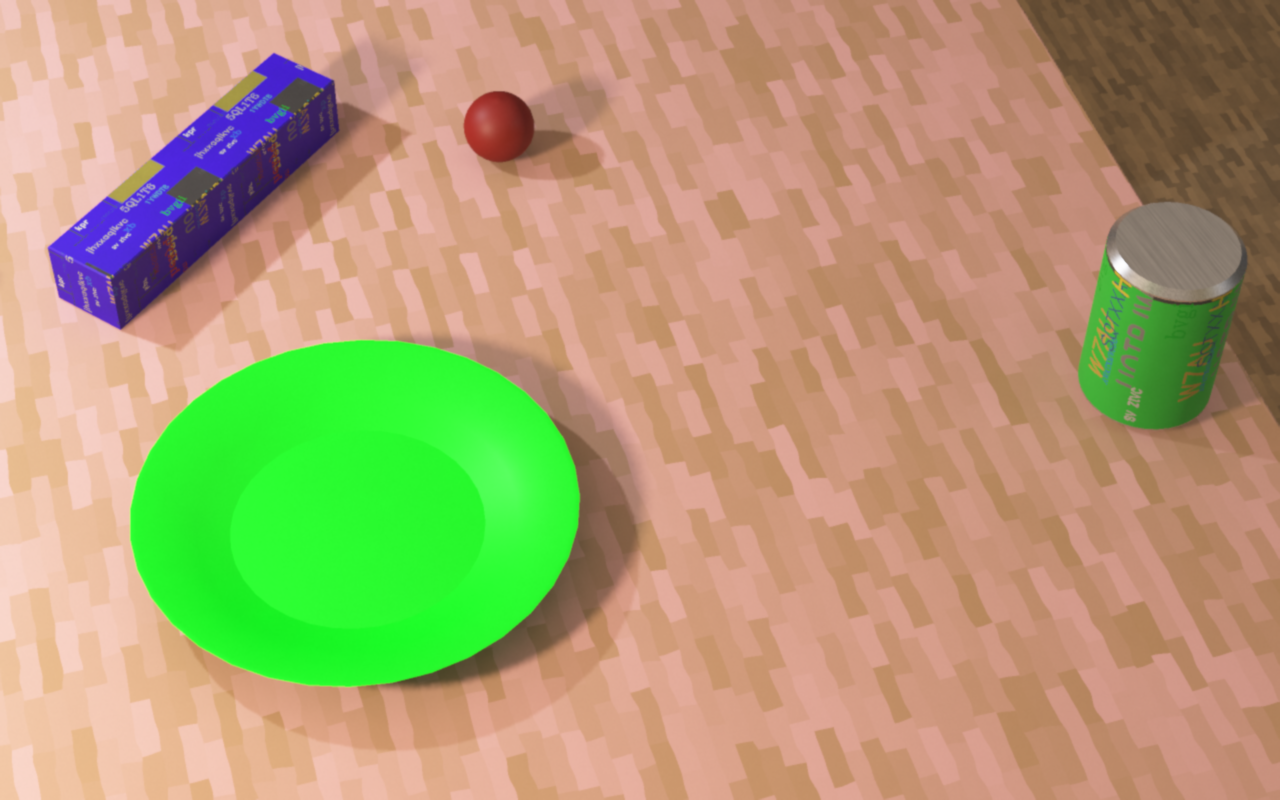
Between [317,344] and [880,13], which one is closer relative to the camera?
[317,344]

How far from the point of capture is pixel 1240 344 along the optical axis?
2598mm

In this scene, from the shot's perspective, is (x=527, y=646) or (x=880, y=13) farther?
(x=880, y=13)

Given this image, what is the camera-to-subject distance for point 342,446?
1332 millimetres

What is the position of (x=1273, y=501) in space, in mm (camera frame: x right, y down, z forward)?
(341, 55, 1323)

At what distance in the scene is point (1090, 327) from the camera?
1.34 m

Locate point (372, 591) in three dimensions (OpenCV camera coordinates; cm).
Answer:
(-13.8, 9.9, 126.7)

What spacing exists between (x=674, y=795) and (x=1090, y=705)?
0.709 ft

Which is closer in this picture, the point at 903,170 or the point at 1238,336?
the point at 903,170

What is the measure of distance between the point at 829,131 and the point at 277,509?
0.44 metres

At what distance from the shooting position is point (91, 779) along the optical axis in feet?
3.91

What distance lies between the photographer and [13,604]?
126.2 centimetres

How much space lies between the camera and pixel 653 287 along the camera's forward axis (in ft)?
4.67

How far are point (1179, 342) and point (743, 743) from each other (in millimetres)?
319

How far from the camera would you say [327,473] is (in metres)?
1.32

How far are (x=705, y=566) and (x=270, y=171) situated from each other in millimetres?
378

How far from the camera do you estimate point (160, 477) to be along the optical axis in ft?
4.25

